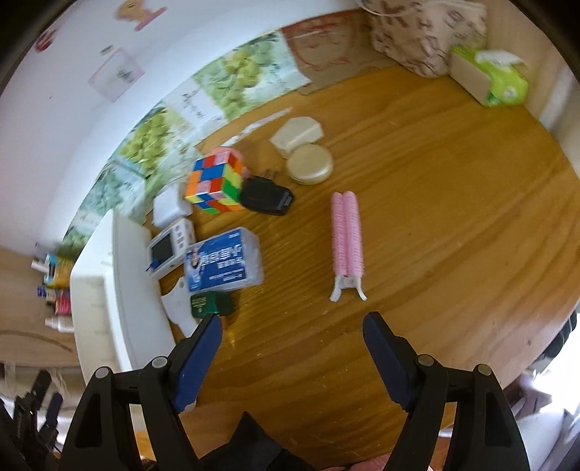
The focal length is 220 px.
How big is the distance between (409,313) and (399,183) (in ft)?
0.442

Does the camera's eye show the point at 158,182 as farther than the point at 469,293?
Yes

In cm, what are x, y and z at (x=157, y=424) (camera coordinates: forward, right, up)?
(4.1, -3.9, -4.8)

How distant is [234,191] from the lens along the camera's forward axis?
0.241 meters

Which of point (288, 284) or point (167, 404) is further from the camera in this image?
point (288, 284)

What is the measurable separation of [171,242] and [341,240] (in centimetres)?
21.7

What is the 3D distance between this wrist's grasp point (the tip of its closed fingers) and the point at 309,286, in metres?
0.094

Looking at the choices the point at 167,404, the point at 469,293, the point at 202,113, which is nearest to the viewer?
the point at 167,404

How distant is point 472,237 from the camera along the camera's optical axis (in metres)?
0.176

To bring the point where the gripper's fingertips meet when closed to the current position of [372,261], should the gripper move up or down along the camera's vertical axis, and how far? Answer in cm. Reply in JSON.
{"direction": "up", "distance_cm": 3.1}

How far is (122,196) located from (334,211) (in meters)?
0.451

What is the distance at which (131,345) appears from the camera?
0.187 meters

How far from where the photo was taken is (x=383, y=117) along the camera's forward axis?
0.766 feet

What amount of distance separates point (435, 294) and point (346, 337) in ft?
0.318

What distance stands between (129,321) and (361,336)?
0.256m

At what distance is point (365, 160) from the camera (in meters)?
0.230

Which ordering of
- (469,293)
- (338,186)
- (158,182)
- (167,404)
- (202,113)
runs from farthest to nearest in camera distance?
(158,182) → (202,113) → (338,186) → (469,293) → (167,404)

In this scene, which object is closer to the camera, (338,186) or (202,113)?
(338,186)

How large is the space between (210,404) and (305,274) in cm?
21.2

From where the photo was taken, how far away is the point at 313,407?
0.194 meters

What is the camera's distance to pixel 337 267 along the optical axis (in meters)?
0.197

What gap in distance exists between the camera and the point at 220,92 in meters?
0.289

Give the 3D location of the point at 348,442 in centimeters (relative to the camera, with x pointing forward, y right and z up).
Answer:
(17.3, 5.9, -20.1)

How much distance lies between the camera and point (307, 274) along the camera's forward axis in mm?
225

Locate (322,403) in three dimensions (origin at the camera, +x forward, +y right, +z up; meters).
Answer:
(0.192, 0.030, -0.152)

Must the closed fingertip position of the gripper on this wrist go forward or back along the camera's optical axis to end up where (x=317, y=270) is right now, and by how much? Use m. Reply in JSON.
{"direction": "forward", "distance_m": 0.094}

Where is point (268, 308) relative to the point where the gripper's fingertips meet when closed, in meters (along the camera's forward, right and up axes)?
(0.102, -0.027, -0.019)
